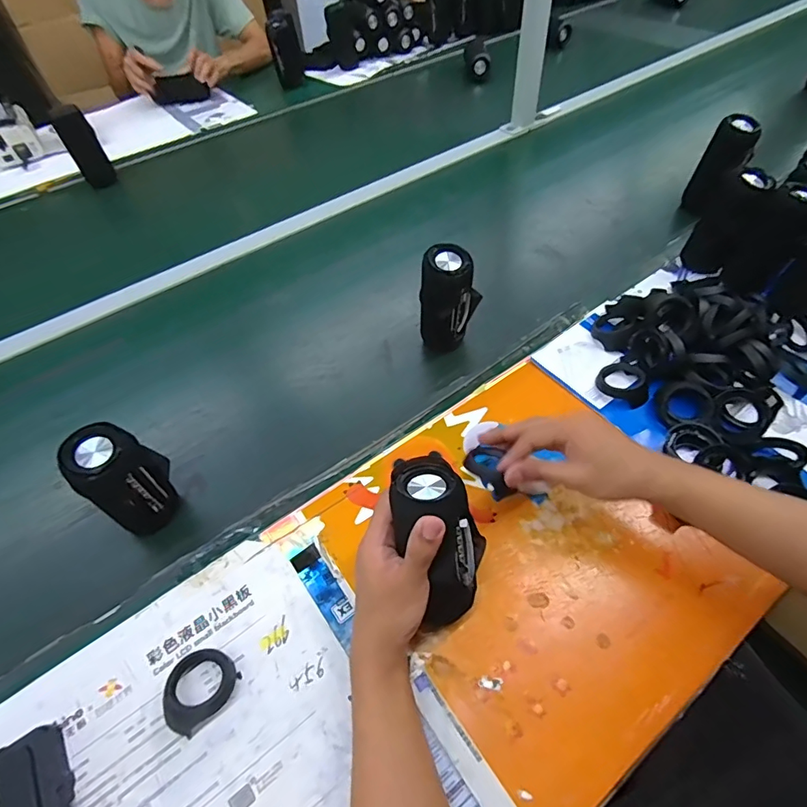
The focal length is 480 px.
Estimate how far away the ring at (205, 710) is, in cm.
43.4
